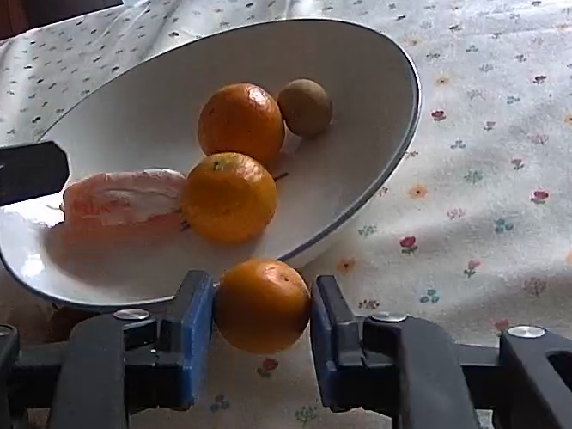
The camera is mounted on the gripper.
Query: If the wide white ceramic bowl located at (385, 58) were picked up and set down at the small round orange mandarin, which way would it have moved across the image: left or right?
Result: left
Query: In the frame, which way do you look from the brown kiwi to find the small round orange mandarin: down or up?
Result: down
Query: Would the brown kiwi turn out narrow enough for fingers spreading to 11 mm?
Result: no
